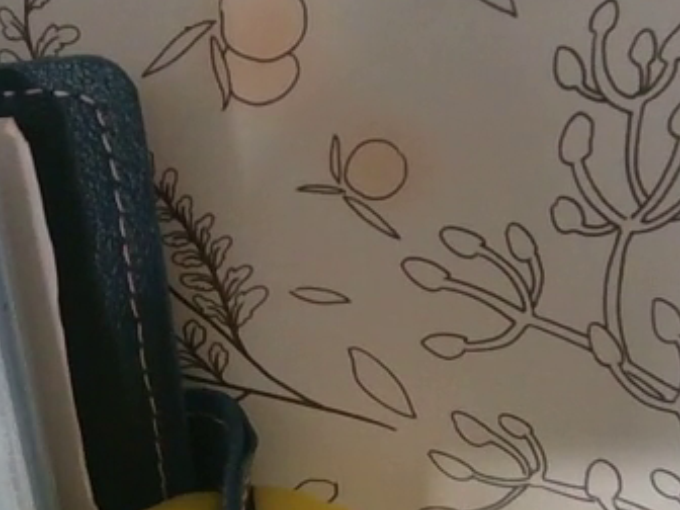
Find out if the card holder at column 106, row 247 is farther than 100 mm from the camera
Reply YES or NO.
NO
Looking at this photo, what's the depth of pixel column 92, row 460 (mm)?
81 mm
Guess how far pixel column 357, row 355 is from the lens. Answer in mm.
95 mm
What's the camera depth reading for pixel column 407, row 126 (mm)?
87 mm
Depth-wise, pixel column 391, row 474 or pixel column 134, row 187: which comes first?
pixel column 134, row 187
